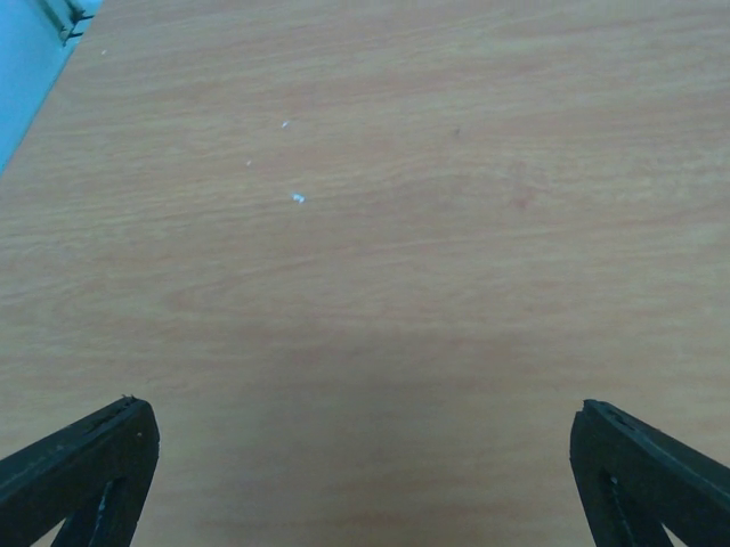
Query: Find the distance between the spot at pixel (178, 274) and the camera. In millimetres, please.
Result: around 217 millimetres
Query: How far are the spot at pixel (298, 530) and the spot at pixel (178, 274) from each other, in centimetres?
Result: around 12.9 centimetres
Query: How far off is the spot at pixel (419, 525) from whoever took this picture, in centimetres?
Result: around 14.5 centimetres
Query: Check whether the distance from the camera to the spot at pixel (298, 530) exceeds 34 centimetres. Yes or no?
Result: no
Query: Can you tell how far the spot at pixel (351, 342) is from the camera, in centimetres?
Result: around 18.3 centimetres
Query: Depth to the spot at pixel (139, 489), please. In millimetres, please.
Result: around 88 millimetres
